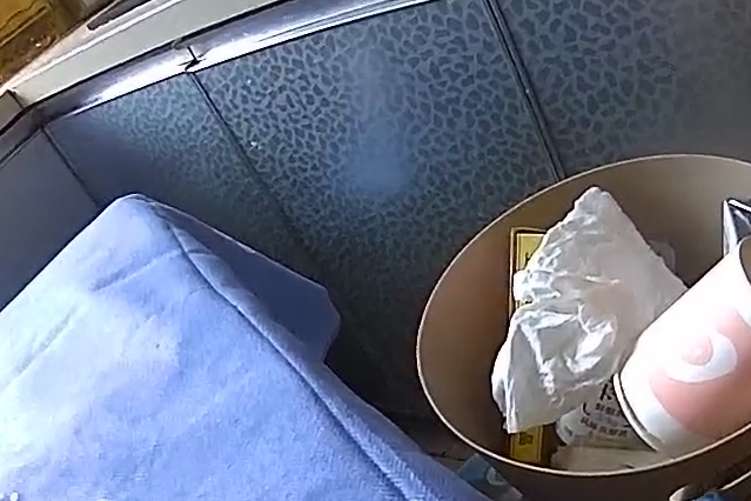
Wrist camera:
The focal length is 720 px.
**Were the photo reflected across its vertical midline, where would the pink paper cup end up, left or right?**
Left.

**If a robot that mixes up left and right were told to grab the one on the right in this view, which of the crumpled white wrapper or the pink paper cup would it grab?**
The crumpled white wrapper.

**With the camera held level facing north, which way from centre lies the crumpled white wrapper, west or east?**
East.

